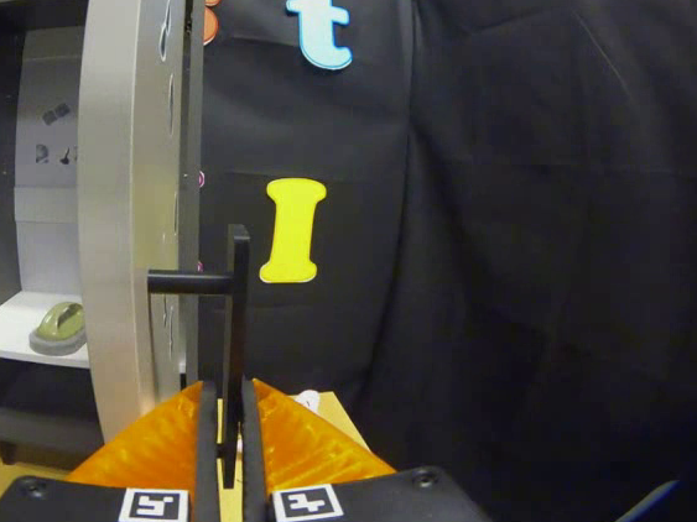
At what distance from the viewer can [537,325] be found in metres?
0.492

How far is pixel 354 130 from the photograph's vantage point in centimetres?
65.9

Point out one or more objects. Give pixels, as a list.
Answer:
- door [134, 119]

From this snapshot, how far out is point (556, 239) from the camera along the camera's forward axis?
18.53 inches

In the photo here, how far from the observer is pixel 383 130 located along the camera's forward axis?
681 millimetres
